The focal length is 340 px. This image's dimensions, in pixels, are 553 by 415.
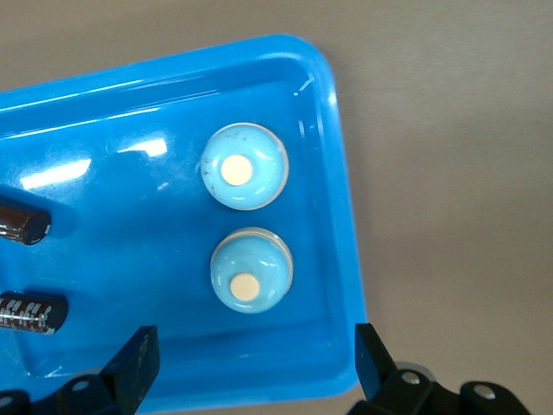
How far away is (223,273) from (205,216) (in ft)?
0.177

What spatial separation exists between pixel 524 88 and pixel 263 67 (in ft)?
0.609

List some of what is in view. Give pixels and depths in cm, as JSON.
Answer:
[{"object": "bells", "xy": [243, 167], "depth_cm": 21.7}]

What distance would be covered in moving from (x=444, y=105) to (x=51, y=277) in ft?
1.147

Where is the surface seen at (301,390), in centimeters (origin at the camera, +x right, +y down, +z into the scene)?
(1.8, 14.0, 25.7)

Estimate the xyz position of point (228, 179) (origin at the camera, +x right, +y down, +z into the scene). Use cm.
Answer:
(-3.2, -1.9, 21.8)

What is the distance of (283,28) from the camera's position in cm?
24.2

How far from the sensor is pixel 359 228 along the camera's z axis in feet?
0.863

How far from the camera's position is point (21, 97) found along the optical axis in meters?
0.226

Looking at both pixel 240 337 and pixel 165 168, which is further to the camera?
pixel 240 337

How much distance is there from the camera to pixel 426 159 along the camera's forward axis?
25.0 cm

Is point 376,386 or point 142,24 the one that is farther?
point 142,24

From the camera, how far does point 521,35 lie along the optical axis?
0.230 m

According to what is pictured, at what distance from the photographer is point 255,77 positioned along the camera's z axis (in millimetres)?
236

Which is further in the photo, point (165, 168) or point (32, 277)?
point (32, 277)

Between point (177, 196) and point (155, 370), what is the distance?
0.150 metres

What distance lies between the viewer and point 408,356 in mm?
279

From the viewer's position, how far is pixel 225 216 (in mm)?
268
